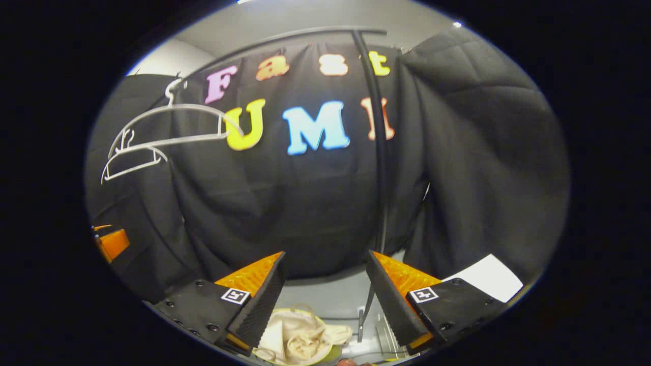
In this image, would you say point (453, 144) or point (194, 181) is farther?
point (194, 181)

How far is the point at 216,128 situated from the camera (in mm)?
795

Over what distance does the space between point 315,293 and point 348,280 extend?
262 millimetres

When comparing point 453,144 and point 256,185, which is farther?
point 256,185

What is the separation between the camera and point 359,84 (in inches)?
30.74

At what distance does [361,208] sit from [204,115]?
50.06 inches

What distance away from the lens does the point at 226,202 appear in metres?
0.821

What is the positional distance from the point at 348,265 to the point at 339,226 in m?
0.386

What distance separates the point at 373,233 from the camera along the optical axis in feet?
3.268

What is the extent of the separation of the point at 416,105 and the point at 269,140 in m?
0.892

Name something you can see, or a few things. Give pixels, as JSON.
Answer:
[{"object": "white-topped cabinet", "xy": [488, 277]}, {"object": "hamper", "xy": [320, 358]}, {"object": "black rail", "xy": [285, 36]}]

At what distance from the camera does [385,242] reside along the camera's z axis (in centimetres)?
106.4

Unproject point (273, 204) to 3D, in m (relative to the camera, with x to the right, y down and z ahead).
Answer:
(-0.302, 0.116, 0.893)

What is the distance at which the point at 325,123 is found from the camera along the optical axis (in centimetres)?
83.0

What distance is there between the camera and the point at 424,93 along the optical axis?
0.671 meters

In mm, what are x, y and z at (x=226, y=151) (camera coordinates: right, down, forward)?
(-590, -238, 807)

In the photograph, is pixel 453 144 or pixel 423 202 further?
pixel 423 202

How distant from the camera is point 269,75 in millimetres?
753
